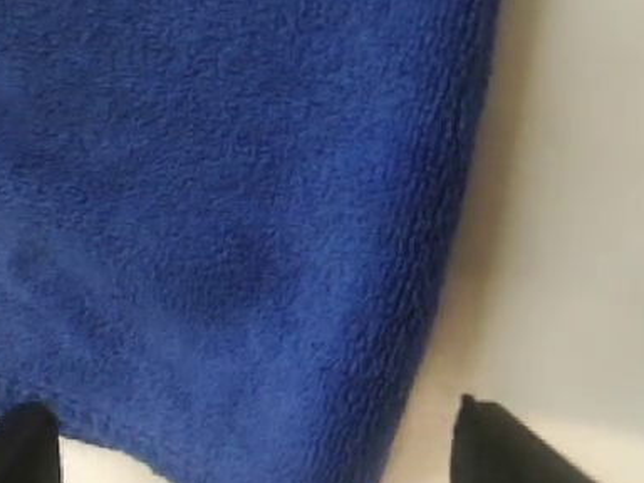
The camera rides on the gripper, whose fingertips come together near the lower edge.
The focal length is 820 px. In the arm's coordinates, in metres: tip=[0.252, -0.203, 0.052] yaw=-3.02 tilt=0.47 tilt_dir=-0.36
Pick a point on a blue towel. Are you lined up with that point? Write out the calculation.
Blue towel: pixel (106, 148)
Where the gripper would land: (302, 415)
Error right in the image ~ -0.044 m
Error up in the image ~ 0.043 m
Image right, in the arm's axes = (cos(yaw), sin(yaw)) = (cos(-3.02), sin(-3.02)) = (-0.993, -0.121)
Image up, in the arm's axes = (-sin(yaw), cos(yaw)) = (0.121, -0.993)
Move = error right * image right + error up * image up = -0.044 * (-0.993, -0.121) + 0.043 * (0.121, -0.993) = (0.049, -0.037) m
Goal = tip + move = (0.252, -0.203) + (0.049, -0.037) = (0.301, -0.240) m
Length of the move = sqrt(0.049**2 + (-0.037)**2) = 0.061 m
Lined up (within 0.02 m)? 0.061 >= 0.02, so no
